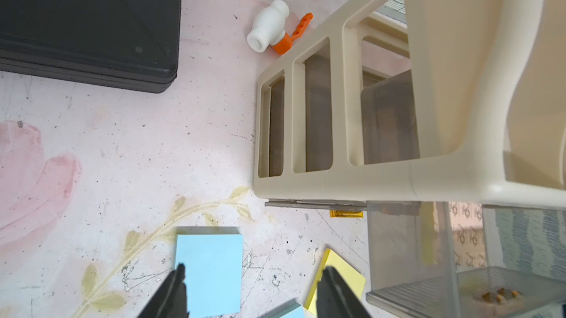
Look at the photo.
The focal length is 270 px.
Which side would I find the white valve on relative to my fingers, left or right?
Right.
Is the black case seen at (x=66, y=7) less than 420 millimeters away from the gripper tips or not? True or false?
True.
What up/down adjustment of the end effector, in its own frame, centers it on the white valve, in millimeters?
Up: 29 millimeters.
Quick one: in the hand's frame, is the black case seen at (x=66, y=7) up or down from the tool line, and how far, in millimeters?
Up: 69 millimeters.
